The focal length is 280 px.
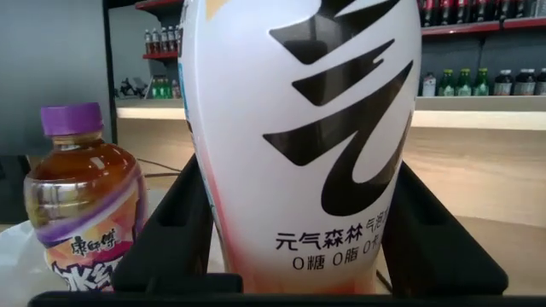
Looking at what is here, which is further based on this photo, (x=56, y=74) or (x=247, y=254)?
(x=56, y=74)

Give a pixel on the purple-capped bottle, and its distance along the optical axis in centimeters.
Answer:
[81, 205], 15.8 centimeters

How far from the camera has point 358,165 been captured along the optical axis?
6.8 cm

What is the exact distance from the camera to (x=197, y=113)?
65mm

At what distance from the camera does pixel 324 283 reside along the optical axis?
83 mm

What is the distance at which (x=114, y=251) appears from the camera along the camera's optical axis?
17.2cm

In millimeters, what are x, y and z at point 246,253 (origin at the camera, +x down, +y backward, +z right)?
(29, -81, -7)

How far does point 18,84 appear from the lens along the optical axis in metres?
0.530

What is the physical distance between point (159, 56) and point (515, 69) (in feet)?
7.275

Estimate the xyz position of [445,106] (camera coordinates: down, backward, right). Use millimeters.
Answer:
(-57, -335, 211)

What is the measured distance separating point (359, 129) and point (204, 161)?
0.039 metres

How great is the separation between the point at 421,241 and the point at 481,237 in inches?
15.79

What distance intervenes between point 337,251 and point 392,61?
0.052 metres

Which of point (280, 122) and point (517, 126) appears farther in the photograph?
point (517, 126)

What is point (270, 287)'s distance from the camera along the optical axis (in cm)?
8.5

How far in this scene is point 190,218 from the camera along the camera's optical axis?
83mm

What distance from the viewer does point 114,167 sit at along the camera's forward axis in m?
0.173

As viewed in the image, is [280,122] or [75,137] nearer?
[280,122]
